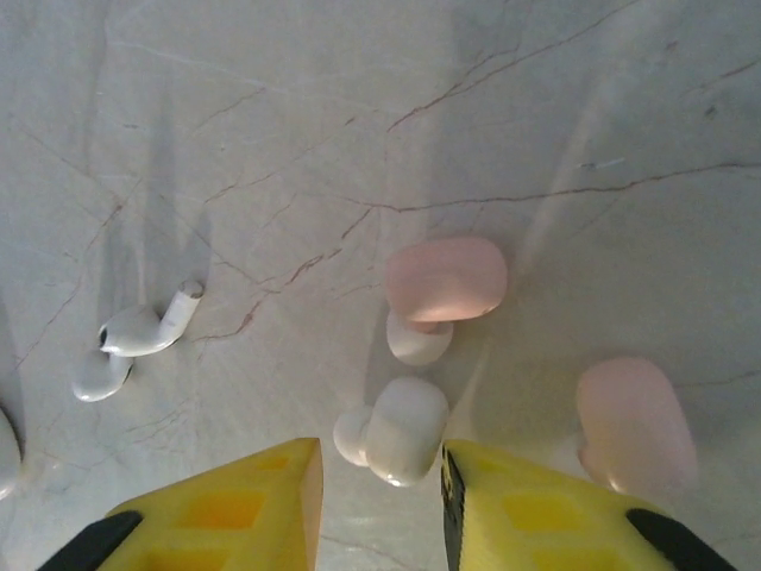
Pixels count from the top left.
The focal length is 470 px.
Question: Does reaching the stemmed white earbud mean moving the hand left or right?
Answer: Left.

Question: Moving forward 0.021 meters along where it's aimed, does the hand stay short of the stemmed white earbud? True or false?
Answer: True.

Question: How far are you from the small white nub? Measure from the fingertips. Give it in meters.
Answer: 0.011 meters.

